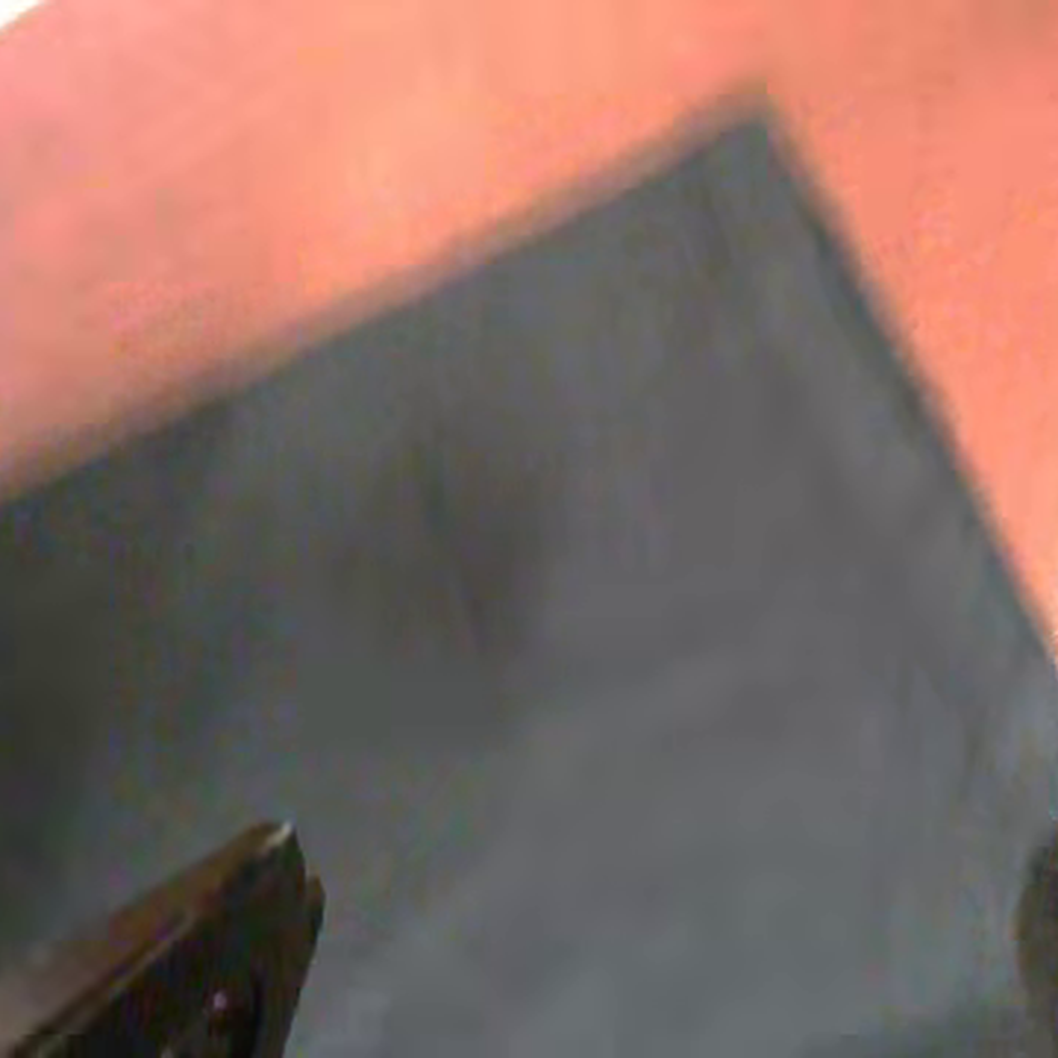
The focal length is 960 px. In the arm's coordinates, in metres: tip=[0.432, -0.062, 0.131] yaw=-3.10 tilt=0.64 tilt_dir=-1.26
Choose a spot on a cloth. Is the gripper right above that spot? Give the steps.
Cloth: at (556, 589)
Spot straight below the gripper: (781, 776)
Offset right in the image: about -0.057 m
Offset up in the image: about 0.045 m
Image right, in the arm's axes = (cos(yaw), sin(yaw)) = (cos(-3.10), sin(-3.10)) = (-0.999, -0.042)
Image up, in the arm's axes = (-sin(yaw), cos(yaw)) = (0.042, -0.999)
Move = offset right * image right + offset up * image up = -0.057 * (-0.999, -0.042) + 0.045 * (0.042, -0.999) = (0.059, -0.043) m
Goal = tip + move = (0.432, -0.062) + (0.059, -0.043) = (0.491, -0.105) m
Length of the move = sqrt(0.059^2 + (-0.043)^2) = 0.073 m
Lined up (within 0.02 m)? 0.073 >= 0.02, so no
